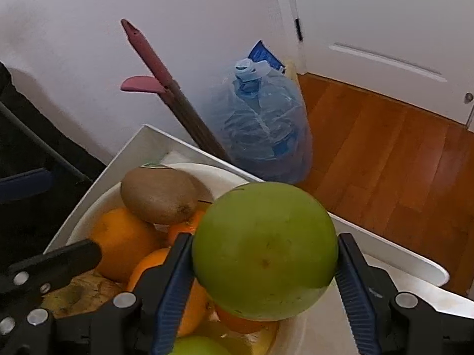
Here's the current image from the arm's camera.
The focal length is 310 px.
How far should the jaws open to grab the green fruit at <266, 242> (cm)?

It's about 4.9 cm across.

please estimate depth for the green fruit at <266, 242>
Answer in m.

Around 0.090 m.

